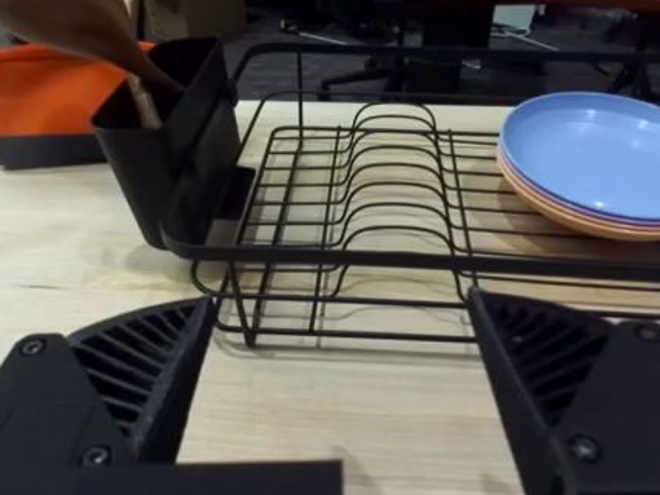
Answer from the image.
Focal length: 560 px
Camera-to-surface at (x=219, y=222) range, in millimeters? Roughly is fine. 434 mm.
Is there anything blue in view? Yes, the top plate.
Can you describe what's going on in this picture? A black wire dish rack sits on a light wooden surface, with a stack of plates at its right and a black holder with a utensil in it on its left side. Something orange is behind the holder, and the background is a dim room with what look like office chair legs. The two black fingers of a gripper reach in from the bottom corners.
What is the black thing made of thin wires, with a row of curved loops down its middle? It is a wire dish rack.
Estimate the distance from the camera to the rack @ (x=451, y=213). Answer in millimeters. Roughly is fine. I'd estimate 481 mm.
